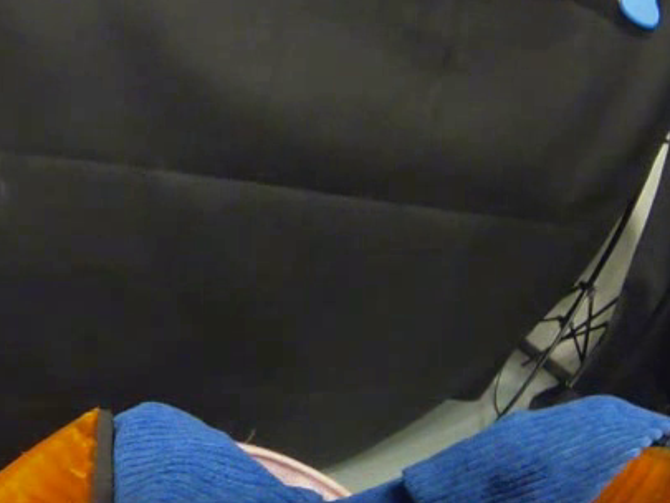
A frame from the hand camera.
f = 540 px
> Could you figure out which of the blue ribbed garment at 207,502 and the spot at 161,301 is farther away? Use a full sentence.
Of the blue ribbed garment at 207,502 and the spot at 161,301, the more remote from the camera is the spot at 161,301.
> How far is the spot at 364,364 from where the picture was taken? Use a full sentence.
The estimated depth of the spot at 364,364 from the camera is 82.0 cm.
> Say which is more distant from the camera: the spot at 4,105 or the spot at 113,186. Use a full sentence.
Of the two, the spot at 4,105 and the spot at 113,186, the farther is the spot at 113,186.
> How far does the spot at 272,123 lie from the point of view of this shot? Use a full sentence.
In camera coordinates, the spot at 272,123 has a depth of 53.8 cm.
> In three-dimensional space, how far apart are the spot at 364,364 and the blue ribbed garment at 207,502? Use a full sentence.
A straight line from the spot at 364,364 to the blue ribbed garment at 207,502 would be 72.8 cm long.
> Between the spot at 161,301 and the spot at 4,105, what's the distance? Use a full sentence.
The vector from the spot at 161,301 to the spot at 4,105 has a length of 31.2 cm.
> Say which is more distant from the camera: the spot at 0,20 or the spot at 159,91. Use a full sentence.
When the spot at 0,20 and the spot at 159,91 are compared by camera distance, the farther is the spot at 159,91.
